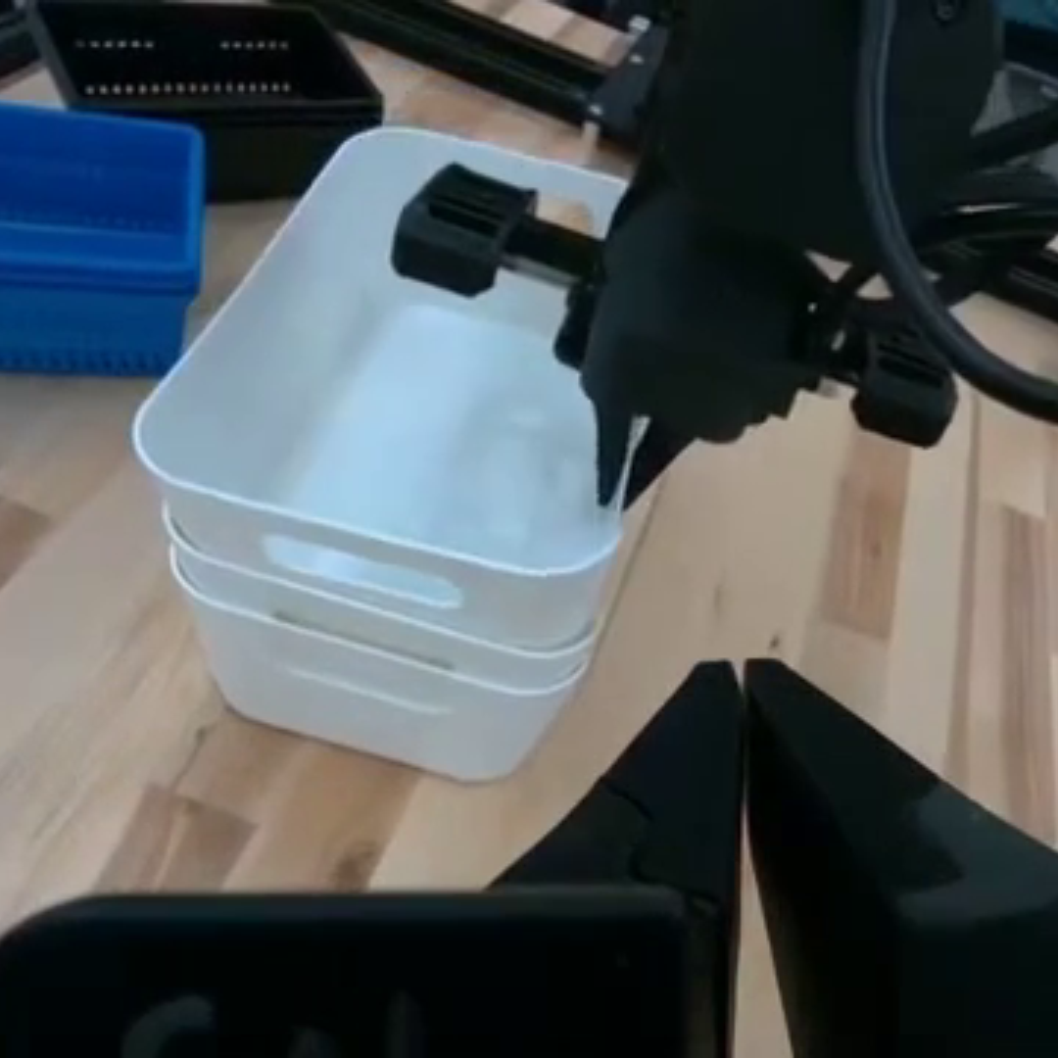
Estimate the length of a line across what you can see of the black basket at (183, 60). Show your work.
Real size: about 15.9 cm
Edges: (63, 101), (383, 101)
Apparent size = 383 - 63 = 320 px
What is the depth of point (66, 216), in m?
0.47
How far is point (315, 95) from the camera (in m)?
0.57
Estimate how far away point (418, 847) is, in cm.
34.3
